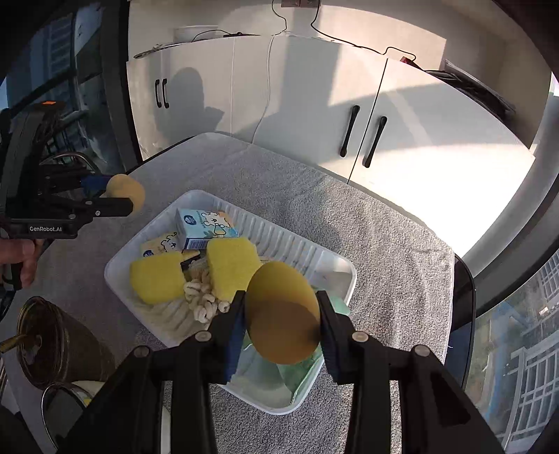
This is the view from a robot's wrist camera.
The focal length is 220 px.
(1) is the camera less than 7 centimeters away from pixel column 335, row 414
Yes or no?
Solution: no
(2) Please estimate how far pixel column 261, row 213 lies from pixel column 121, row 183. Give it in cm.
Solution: 21 centimeters
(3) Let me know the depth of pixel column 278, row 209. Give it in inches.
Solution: 14 inches
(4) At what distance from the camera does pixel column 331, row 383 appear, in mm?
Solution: 189 millimeters
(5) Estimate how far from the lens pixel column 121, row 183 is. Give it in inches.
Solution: 6 inches
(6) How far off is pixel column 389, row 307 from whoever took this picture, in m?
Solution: 0.25 meters
